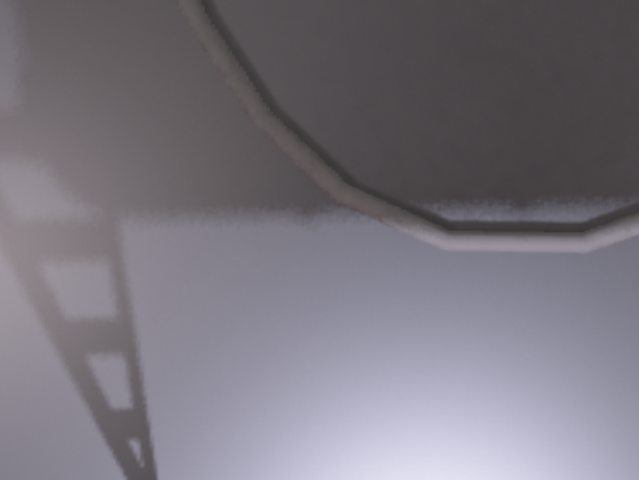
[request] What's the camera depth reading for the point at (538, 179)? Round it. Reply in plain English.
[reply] Somewhere near 17 centimeters.
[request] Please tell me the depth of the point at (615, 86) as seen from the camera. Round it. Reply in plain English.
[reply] Its depth is about 16 centimeters.
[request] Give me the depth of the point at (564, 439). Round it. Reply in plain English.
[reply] The camera is 17 centimeters from the point at (564, 439).
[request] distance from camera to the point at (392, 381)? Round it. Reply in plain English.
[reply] About 17 centimeters from the camera.
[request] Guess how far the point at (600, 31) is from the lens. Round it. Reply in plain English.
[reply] Roughly 16 centimeters from the viewpoint.
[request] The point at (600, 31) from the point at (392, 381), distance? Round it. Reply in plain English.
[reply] I'd say 8 centimeters.
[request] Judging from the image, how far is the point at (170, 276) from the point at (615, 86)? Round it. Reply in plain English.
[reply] Best guess: 9 centimeters.
